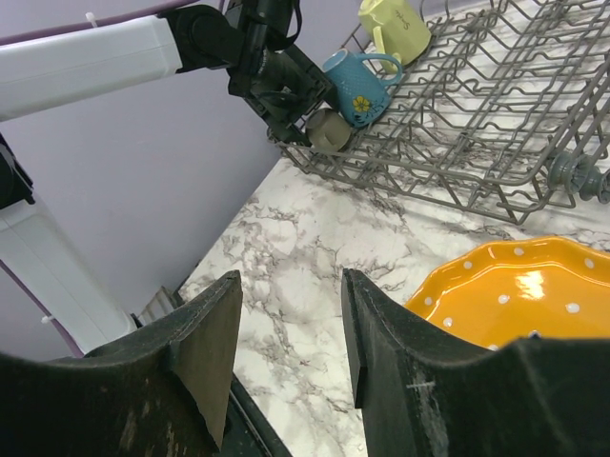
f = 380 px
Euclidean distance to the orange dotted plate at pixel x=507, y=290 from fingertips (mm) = 221
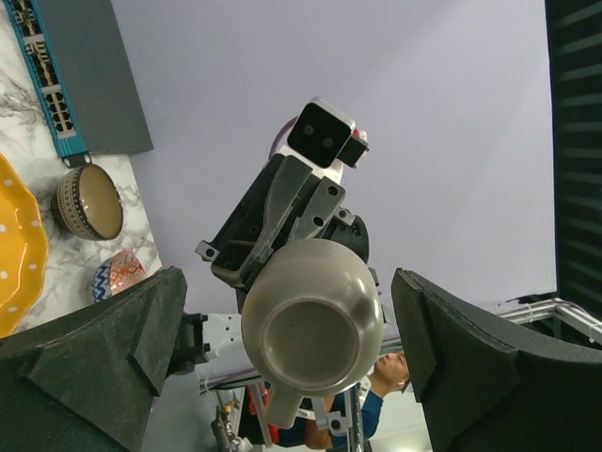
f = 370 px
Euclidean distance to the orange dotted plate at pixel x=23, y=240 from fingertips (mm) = 357
